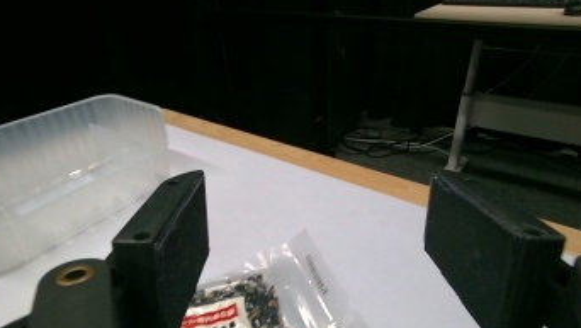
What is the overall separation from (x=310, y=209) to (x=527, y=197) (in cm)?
151.1

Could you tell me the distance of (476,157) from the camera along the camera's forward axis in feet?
6.198

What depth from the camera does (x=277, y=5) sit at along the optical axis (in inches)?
62.29

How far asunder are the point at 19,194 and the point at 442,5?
1371 mm

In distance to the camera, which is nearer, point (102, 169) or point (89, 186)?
point (89, 186)

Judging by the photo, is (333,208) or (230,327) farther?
(333,208)

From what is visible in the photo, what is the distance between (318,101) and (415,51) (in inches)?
26.17

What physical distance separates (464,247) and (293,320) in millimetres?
211

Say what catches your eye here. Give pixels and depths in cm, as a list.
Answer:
- bin (34,187): 45.1 cm
- packet (250,322): 26.3 cm

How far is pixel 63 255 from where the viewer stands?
35.5 cm

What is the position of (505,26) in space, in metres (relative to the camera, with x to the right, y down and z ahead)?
(0.536, -0.343, 0.927)

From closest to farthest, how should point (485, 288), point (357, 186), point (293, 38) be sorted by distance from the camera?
point (485, 288), point (357, 186), point (293, 38)

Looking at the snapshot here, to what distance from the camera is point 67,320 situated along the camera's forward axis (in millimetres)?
53

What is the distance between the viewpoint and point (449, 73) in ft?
6.528

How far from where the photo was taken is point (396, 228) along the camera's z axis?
38.0cm

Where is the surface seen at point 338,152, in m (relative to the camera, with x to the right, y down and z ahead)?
(0.263, -0.064, 2.024)

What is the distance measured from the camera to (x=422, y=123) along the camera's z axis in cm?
216.5

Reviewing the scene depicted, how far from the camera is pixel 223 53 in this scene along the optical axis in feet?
5.219
